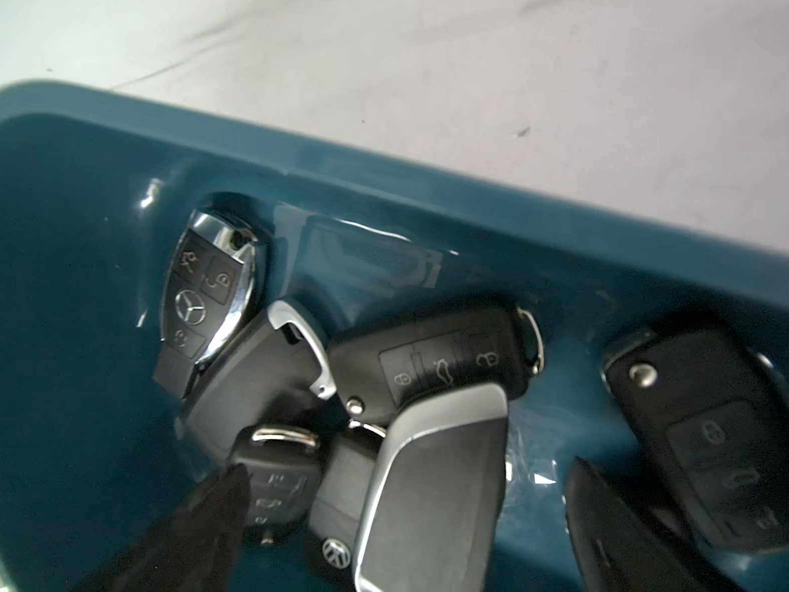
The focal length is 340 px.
Is the silver-edged key seen at (436, 485) left or right of the gripper, and by how much?
8 mm to the right
